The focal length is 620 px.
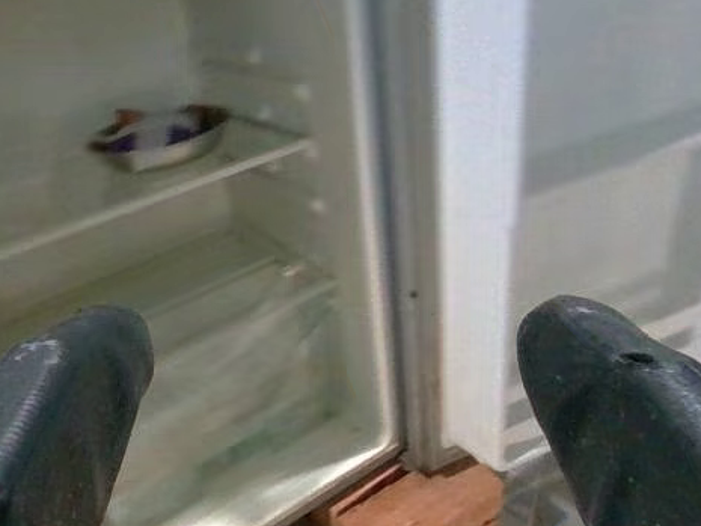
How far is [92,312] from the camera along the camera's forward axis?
0.297 ft

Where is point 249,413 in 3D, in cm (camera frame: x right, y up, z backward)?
(-13.1, -19.5, -76.9)

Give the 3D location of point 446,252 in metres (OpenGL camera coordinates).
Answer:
(0.096, 0.010, -0.630)

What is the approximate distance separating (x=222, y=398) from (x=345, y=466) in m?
0.196

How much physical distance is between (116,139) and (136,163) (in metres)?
0.060

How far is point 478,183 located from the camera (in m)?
0.563

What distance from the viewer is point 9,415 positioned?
6.0cm

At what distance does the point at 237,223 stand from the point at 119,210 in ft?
1.171

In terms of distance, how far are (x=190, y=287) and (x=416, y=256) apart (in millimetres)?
343

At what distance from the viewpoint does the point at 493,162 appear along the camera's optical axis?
541mm

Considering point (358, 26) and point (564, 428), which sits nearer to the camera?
point (564, 428)

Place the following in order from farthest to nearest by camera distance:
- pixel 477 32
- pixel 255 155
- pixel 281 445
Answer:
1. pixel 281 445
2. pixel 255 155
3. pixel 477 32

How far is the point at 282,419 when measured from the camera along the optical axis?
31.99 inches

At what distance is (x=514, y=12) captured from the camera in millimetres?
469

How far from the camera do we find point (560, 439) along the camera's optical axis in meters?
0.091

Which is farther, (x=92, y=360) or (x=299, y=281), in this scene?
(x=299, y=281)

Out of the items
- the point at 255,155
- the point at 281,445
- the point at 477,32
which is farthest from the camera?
the point at 281,445

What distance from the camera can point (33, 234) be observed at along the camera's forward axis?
1.777ft

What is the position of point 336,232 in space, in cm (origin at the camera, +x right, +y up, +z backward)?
(-1.8, 3.4, -71.5)

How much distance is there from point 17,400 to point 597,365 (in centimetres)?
7.1

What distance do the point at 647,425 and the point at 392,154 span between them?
54.4cm

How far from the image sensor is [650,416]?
0.071m

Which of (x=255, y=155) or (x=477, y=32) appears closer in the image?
(x=477, y=32)
